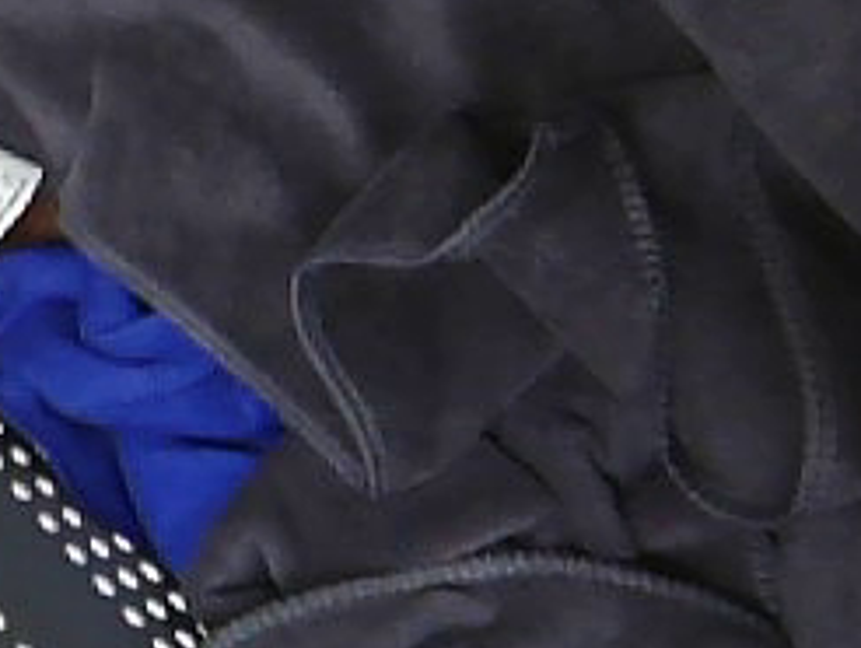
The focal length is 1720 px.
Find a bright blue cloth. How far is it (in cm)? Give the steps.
Position in the image: (152, 432)
Endpoints: (44, 452), (164, 315)
Size in pixels = √((164 − 44)² + (452 − 315)²) = 182 px
Actual size ≈ 4.3 cm
Distance = focal length × actual size / size in pixels = 1720 × 4.3 / 182 = 40.6 cm
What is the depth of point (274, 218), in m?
0.41
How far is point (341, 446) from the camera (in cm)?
40.0
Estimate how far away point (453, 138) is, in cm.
37.5
